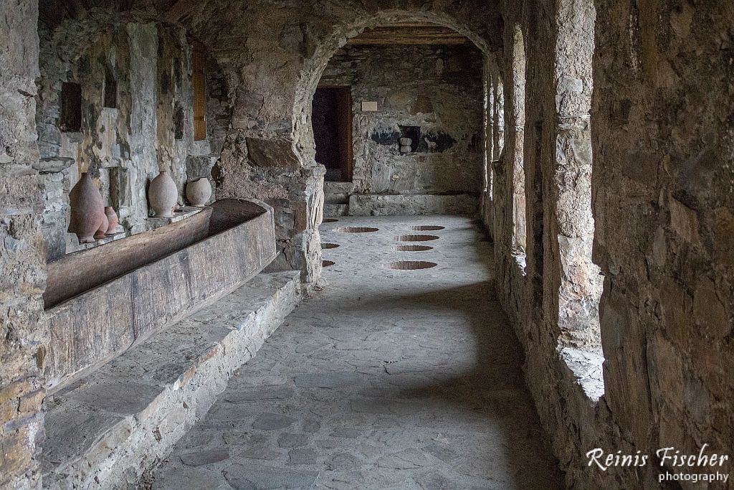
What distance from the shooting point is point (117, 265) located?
340 cm

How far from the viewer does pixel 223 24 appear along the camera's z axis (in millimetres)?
5191

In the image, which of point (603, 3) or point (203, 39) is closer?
point (603, 3)

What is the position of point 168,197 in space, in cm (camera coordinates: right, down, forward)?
(-217, -52, 740)

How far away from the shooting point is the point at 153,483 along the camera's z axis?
102 inches

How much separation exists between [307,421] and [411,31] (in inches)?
285

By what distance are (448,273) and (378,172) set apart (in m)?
5.39

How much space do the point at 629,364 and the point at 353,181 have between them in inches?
397

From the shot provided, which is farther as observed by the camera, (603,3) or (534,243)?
(534,243)

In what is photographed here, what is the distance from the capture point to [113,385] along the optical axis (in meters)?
2.84

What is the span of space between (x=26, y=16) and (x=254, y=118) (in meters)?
3.46

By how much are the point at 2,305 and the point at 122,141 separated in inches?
224

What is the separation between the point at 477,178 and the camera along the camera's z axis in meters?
11.5

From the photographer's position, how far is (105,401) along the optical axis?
2650 mm

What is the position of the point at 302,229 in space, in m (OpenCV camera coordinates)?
(-0.51, -0.13, 5.44)

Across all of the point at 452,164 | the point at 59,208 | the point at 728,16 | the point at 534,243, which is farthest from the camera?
the point at 452,164

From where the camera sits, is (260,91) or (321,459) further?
(260,91)

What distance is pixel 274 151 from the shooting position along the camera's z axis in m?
5.35

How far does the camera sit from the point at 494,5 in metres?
4.95

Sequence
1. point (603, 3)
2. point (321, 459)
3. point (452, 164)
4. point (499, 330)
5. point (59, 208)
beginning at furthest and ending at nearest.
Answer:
1. point (452, 164)
2. point (59, 208)
3. point (499, 330)
4. point (321, 459)
5. point (603, 3)

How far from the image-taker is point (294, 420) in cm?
321

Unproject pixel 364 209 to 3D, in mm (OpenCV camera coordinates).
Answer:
(-41, -593, 11203)

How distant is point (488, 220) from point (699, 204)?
298 inches
